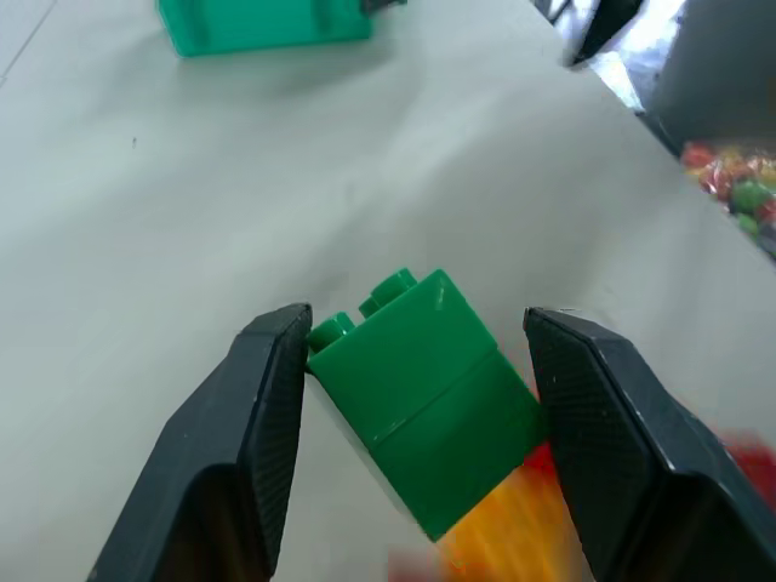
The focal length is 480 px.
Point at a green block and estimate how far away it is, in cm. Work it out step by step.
Pixel: (418, 376)
Edge pixels: (365, 302), (494, 485)
Apparent span = √((494 - 365)² + (485 - 302)²) = 224 px
True span ≈ 4.6 cm
Depth = focal length × true span / apparent span = 480 × 4.6 / 224 = 9.9 cm
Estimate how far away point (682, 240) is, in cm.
19.3
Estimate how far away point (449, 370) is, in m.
0.09
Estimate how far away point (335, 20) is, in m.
0.31
